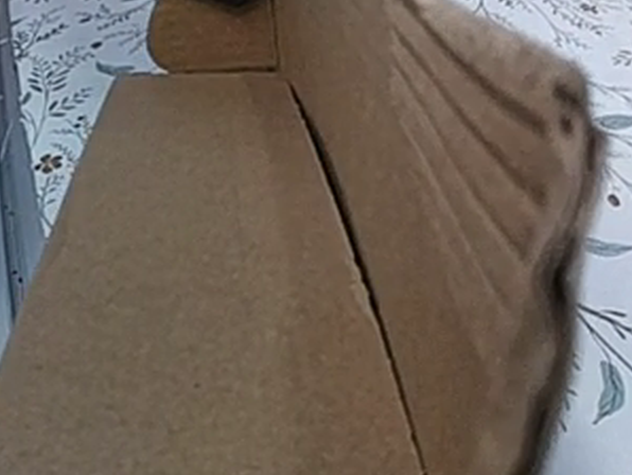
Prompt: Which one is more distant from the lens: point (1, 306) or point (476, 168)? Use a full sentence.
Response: Between point (1, 306) and point (476, 168), the greater distance from the camera belongs to point (1, 306).

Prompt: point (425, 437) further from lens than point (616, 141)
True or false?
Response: False

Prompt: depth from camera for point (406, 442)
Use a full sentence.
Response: The camera is separated from point (406, 442) by 0.07 m.

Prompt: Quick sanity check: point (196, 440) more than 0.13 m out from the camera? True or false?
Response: False

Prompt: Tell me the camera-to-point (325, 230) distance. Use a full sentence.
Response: The z-distance from the camera to point (325, 230) is 0.11 m.

